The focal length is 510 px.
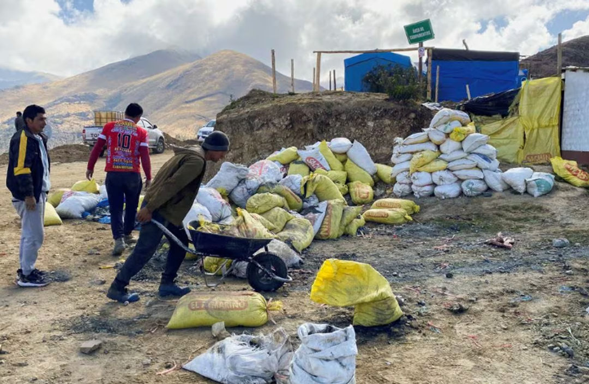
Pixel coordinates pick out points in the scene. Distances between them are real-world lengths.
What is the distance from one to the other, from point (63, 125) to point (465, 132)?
7396 cm

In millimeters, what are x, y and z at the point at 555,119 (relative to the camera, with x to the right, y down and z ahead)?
(4937, -1383, 9633)

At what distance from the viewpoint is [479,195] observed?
7930 millimetres

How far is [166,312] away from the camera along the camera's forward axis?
12.6 feet

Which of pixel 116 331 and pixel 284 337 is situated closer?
pixel 284 337

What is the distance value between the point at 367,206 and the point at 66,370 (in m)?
5.97

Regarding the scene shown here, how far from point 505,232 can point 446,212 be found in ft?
3.98

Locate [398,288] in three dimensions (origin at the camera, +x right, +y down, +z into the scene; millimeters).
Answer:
(898, 839, 4398)

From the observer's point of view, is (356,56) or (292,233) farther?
(356,56)

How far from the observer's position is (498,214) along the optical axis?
725cm

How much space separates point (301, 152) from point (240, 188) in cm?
241

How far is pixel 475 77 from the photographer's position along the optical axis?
16.2m

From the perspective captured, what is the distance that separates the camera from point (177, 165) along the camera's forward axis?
387 cm

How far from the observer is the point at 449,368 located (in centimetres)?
296

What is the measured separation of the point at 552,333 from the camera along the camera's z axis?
3330 mm

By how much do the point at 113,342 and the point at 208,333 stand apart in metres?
0.62

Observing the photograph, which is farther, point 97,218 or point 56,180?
point 56,180

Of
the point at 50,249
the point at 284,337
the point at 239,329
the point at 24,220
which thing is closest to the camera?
the point at 284,337

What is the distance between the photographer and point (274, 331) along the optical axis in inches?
115

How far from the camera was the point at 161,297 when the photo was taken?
4184 millimetres

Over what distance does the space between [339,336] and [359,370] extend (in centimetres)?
59

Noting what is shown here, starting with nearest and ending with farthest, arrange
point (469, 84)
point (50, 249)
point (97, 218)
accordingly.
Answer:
1. point (50, 249)
2. point (97, 218)
3. point (469, 84)

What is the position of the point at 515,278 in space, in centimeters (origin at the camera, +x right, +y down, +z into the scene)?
(199, 78, 459)
